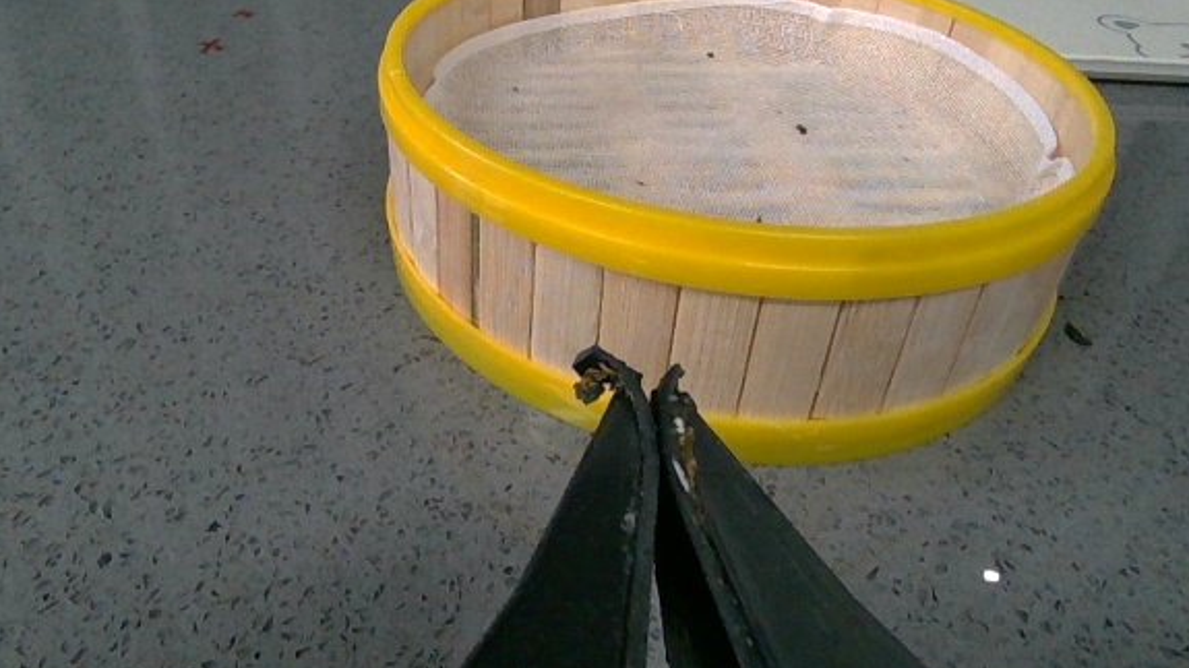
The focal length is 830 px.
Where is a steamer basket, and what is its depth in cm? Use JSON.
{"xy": [824, 342], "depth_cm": 18.6}
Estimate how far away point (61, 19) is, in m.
0.428
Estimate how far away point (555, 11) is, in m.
0.341
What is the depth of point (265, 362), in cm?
22.7
